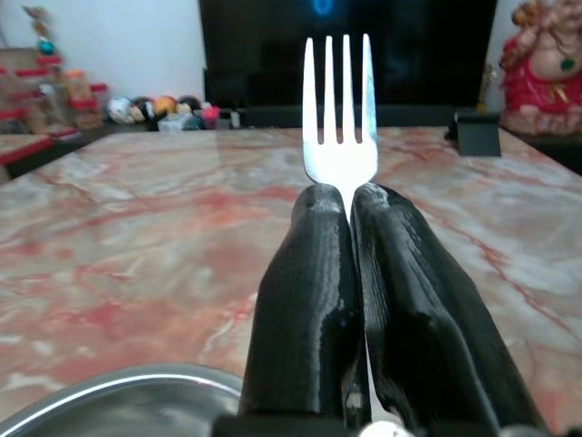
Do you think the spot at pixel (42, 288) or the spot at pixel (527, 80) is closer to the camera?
The spot at pixel (42, 288).
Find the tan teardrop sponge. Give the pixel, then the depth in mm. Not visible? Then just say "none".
none
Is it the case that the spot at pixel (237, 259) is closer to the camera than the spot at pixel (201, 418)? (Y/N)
N.
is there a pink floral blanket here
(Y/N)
N.
